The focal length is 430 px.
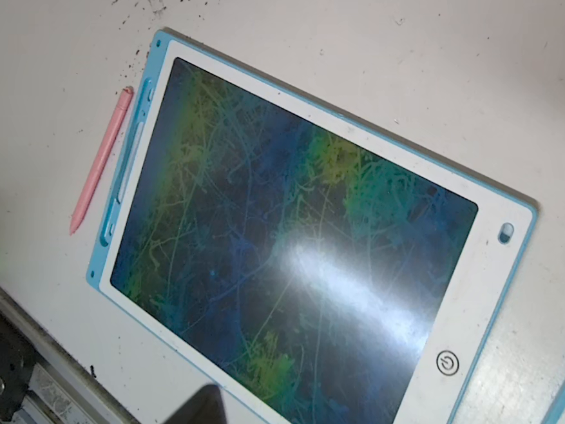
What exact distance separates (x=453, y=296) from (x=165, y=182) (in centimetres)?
21.7

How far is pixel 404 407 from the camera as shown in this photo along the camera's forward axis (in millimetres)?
250

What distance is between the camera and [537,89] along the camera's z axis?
19.4 centimetres

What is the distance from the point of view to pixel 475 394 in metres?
0.226

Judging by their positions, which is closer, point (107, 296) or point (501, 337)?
point (501, 337)

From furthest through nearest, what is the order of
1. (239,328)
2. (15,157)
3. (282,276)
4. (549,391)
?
(15,157), (239,328), (282,276), (549,391)

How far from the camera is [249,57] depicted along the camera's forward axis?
11.60 inches

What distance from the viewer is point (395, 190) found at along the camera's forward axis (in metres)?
0.242

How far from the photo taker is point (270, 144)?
0.289m

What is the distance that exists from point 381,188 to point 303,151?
5.6 centimetres

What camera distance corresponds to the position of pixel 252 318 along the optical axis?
1.009 ft

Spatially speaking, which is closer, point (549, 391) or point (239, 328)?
point (549, 391)

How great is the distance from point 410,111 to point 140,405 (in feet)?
0.952

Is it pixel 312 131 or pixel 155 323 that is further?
pixel 155 323

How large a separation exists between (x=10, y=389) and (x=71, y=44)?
0.270m

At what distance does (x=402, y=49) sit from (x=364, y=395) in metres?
0.191

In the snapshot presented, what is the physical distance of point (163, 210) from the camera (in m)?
0.346

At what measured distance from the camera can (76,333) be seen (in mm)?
414

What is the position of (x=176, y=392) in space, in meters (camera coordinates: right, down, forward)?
(-0.069, 0.118, 0.355)

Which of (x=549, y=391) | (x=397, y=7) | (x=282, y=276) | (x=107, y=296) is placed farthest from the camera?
(x=107, y=296)

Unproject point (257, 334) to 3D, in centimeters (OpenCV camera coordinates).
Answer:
(-1.2, 7.3, 30.6)

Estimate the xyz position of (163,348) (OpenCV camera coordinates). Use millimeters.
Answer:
(-78, 90, 359)
